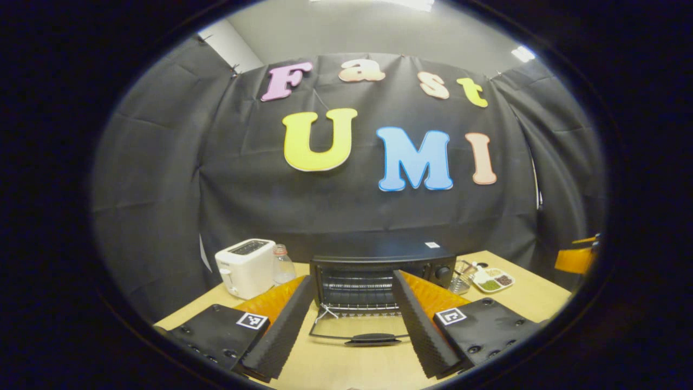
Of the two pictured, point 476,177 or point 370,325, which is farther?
point 476,177

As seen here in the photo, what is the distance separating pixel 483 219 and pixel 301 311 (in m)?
0.951

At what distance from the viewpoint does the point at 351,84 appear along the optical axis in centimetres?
74.5

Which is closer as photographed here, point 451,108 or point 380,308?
point 380,308

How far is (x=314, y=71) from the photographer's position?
77.2 cm

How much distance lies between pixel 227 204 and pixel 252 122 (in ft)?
1.680

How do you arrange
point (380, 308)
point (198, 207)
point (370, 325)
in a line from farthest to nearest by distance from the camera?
point (198, 207), point (380, 308), point (370, 325)

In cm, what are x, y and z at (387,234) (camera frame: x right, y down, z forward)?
(18.0, 18.1, 72.6)

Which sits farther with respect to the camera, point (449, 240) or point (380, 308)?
point (449, 240)

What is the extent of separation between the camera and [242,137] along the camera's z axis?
0.747 meters

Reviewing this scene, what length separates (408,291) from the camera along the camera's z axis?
0.104 metres

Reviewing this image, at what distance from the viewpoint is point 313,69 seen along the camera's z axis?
772 mm

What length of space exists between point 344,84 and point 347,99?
13.4 cm

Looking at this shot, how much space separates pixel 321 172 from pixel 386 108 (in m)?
0.487

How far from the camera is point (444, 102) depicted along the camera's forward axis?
0.721m

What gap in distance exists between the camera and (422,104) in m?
0.727

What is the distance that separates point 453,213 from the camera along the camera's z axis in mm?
702

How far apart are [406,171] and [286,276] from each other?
64.2cm

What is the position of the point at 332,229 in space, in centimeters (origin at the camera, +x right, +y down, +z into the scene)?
(-6.3, 15.6, 73.5)

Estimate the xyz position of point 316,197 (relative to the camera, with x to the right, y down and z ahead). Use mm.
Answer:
(-130, -4, 734)

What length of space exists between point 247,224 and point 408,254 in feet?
2.402

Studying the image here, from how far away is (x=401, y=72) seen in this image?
73.0cm

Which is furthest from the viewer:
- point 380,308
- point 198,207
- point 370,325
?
point 198,207
